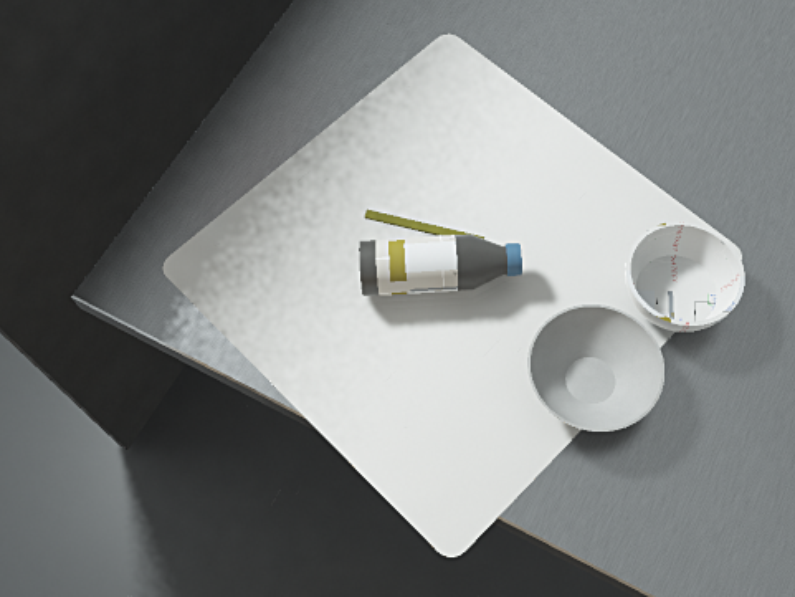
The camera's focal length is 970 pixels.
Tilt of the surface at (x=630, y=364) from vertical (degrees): 52
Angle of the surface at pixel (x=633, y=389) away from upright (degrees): 51
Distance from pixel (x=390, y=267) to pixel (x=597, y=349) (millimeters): 198
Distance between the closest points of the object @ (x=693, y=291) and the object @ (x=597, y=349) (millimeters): 11
